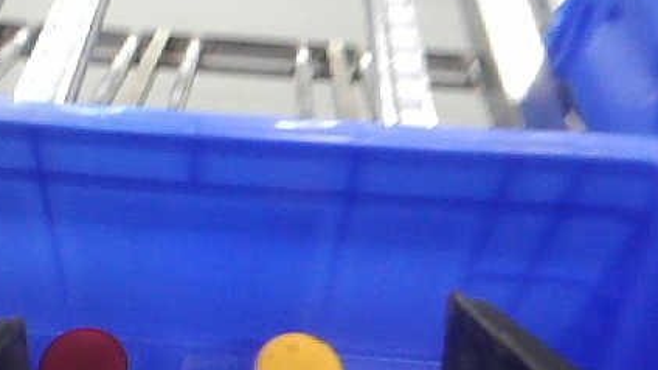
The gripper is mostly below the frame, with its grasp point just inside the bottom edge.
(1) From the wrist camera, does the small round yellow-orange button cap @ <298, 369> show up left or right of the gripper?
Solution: right
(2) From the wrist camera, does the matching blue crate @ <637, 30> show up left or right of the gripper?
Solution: right
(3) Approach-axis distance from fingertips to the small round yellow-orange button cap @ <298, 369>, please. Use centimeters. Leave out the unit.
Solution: 17.8
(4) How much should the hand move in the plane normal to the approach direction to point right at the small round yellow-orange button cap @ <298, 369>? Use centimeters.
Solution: right: 3.1, down: 13.1
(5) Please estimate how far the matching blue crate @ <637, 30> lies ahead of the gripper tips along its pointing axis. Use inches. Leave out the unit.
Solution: 14.3
